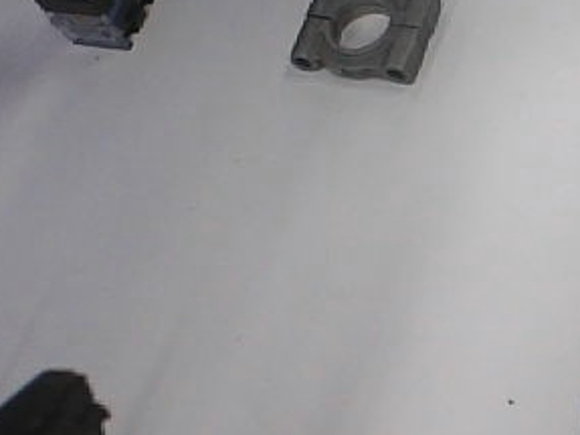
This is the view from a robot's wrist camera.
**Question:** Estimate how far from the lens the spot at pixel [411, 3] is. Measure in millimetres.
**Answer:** That's 382 millimetres.

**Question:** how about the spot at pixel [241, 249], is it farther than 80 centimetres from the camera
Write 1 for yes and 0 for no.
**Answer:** 0

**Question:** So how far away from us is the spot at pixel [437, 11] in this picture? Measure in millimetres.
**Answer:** About 385 millimetres from the camera.

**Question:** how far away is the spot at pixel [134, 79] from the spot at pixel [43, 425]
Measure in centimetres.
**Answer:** 34.5 centimetres

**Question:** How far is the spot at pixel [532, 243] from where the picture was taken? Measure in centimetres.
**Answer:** Maybe 33.1 centimetres.

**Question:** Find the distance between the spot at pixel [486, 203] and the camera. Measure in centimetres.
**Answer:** The camera is 34.4 centimetres from the spot at pixel [486, 203].

